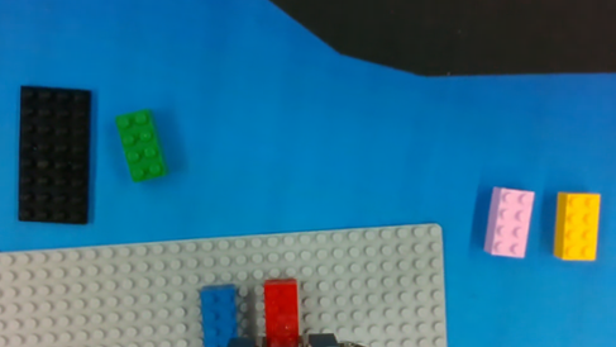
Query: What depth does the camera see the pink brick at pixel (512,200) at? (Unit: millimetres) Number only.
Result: 274
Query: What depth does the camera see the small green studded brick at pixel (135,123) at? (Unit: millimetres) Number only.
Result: 267
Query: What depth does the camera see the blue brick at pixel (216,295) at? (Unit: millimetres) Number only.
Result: 270
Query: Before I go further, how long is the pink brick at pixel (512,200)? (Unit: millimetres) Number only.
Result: 32
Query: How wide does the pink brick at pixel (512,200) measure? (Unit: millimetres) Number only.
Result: 19
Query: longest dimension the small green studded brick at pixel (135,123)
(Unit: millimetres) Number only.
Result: 31
